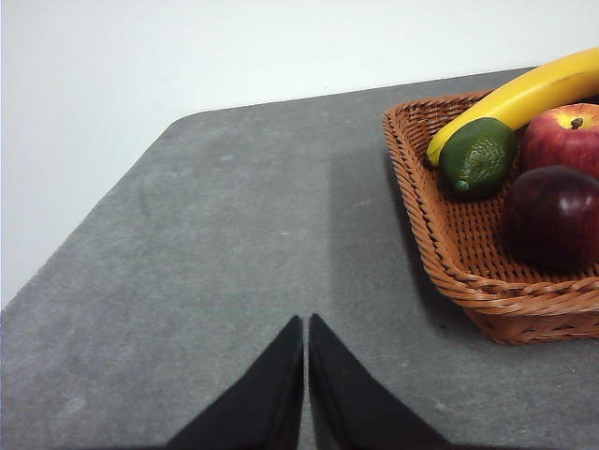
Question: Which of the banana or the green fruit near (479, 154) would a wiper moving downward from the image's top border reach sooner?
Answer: The banana.

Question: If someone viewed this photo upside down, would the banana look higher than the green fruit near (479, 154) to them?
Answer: No.

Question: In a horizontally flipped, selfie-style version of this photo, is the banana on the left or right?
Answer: Left.

